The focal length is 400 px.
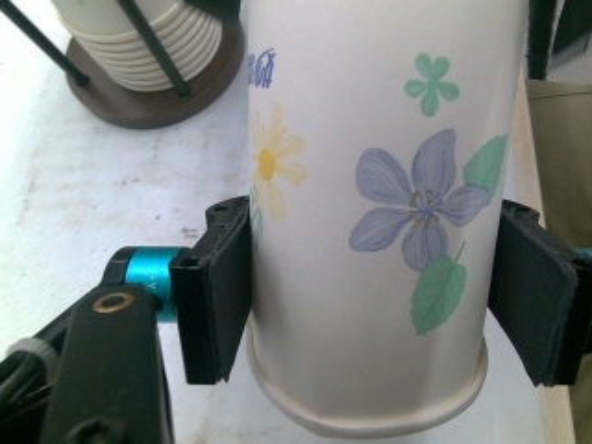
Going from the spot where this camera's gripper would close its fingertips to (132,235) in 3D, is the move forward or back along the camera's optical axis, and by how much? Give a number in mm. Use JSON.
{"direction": "forward", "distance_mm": 105}

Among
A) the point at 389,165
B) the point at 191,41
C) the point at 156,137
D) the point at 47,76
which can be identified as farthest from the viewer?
the point at 47,76

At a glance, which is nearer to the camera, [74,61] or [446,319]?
[446,319]

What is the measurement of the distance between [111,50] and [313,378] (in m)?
0.194

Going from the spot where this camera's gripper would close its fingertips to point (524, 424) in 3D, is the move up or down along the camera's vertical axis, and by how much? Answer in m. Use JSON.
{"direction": "down", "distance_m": 0.075}

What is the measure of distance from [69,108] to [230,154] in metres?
0.112

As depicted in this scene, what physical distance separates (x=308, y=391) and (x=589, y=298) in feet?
0.186

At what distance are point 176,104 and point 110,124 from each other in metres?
0.047

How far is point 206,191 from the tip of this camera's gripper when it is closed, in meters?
0.127

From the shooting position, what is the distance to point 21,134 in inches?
10.06

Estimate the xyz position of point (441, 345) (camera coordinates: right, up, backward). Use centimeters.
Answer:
(3.0, -2.6, -8.2)

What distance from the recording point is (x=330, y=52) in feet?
0.209

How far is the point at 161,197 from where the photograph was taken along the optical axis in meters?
0.222

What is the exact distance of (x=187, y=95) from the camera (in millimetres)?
229

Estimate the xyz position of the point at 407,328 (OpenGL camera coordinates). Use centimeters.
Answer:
(2.2, -2.1, -7.9)

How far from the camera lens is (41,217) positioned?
231 mm

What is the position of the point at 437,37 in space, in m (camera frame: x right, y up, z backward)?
(0.022, 0.029, -0.061)

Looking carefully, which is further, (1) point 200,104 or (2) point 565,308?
(1) point 200,104

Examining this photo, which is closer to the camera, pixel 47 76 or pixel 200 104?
pixel 200 104

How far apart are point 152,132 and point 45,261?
8.9 cm

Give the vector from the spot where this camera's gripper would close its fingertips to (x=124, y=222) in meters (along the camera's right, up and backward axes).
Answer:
(-0.110, 0.007, -0.108)

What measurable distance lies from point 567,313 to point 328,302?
0.042 m

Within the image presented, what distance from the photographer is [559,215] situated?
0.895 feet

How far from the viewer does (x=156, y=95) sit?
0.233 meters

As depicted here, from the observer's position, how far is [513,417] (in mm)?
157

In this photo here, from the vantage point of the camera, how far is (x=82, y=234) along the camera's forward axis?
22.3cm

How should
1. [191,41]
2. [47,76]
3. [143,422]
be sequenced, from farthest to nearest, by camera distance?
[47,76]
[191,41]
[143,422]
